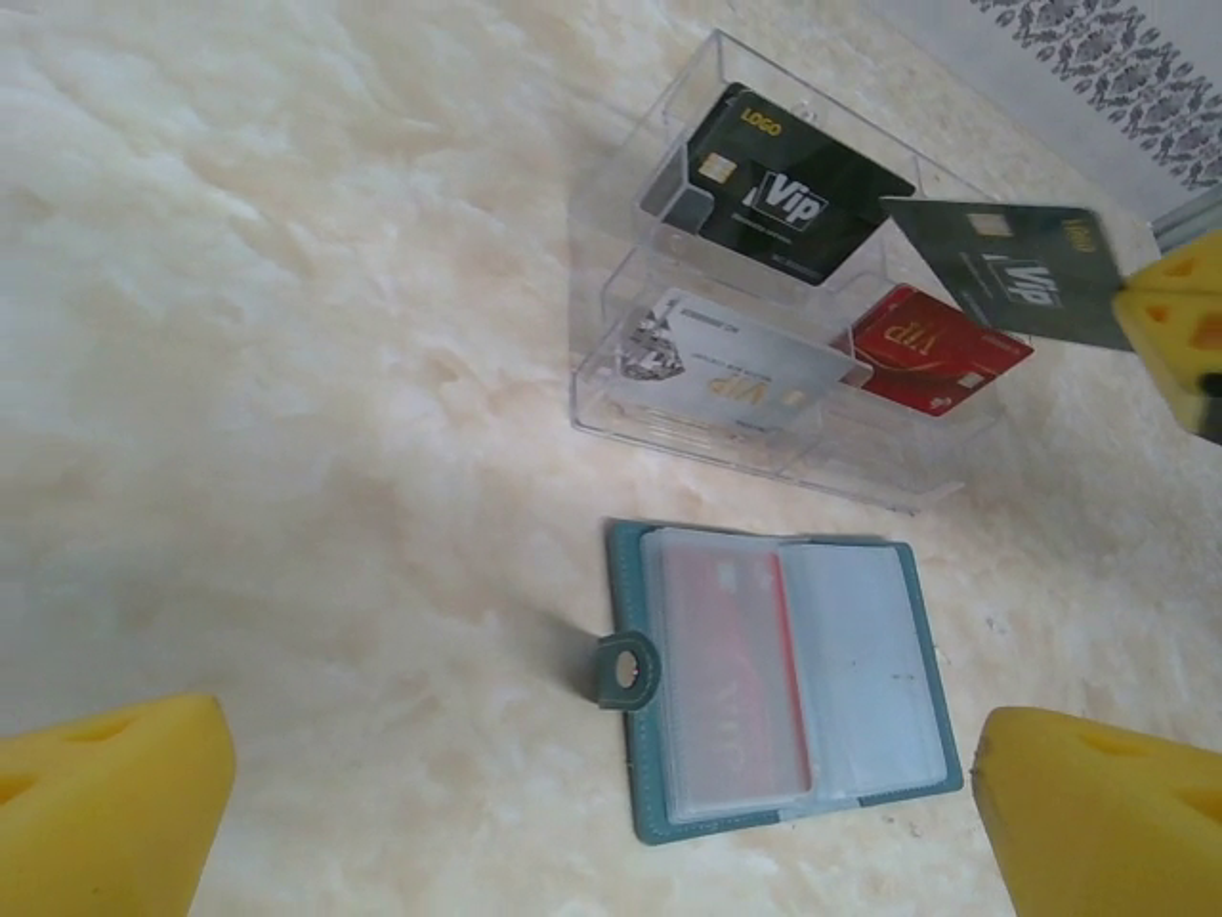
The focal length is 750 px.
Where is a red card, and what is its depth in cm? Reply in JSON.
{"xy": [930, 354], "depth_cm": 32.3}
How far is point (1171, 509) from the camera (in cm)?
54.3
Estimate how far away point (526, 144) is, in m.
0.317
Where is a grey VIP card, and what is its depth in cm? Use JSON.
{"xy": [697, 362], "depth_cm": 27.7}
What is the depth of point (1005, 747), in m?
0.088
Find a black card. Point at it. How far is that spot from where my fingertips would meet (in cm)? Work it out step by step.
Where the fingertips would meet: pixel (604, 739), depth ≈ 9.4 cm
Black card: pixel (778, 191), depth ≈ 26.6 cm
Ahead = object depth − fingertip depth = 26.6 − 9.4 = 17.2 cm
Right of the fingertips ≈ 6.3 cm
Down from the fingertips ≈ -13.1 cm
Distance = √(ahead² + right² + down²) = √(17.2² + 6.3² + (-13.1)²) = 22.5 cm
